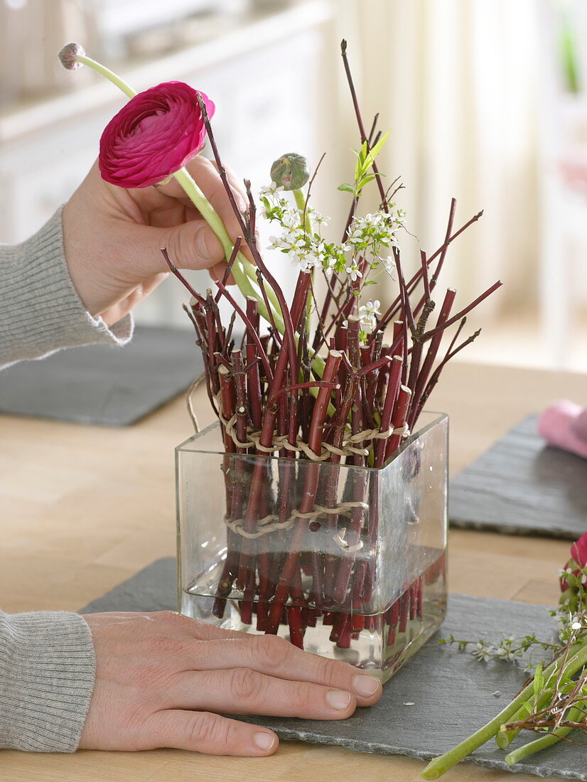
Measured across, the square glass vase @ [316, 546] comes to one hundred one millimetres.
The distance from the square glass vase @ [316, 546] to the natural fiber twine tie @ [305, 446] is fifty-four millimetres.
